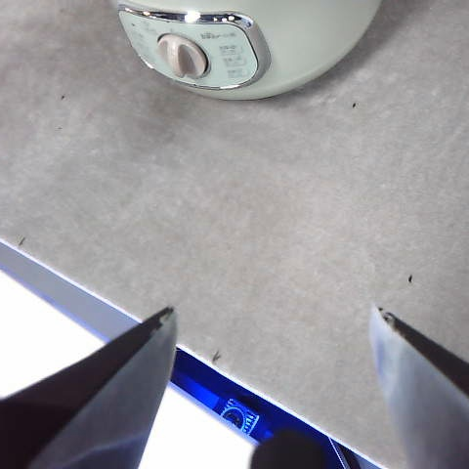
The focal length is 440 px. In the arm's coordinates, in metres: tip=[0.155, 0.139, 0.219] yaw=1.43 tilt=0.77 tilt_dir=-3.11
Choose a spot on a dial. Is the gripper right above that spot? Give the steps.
Dial: pixel (178, 58)
Going straight down, the gripper lands at: (325, 375)
Offset right in the image ~ -0.096 m
Offset up in the image ~ 0.218 m
Image right, in the arm's axes = (cos(yaw), sin(yaw)) = (cos(1.43), sin(1.43)) = (0.140, 0.990)
Image up, in the arm's axes = (-sin(yaw), cos(yaw)) = (-0.990, 0.140)
Move = offset right * image right + offset up * image up = -0.096 * (0.140, 0.990) + 0.218 * (-0.990, 0.140) = (-0.229, -0.065) m
Target = tip + move = (0.155, 0.139) + (-0.229, -0.065) = (-0.074, 0.074) m
Distance to move = sqrt((-0.229)**2 + (-0.065)**2) = 0.238 m
Lined up (within 0.02 m)? 0.238 >= 0.02, so no
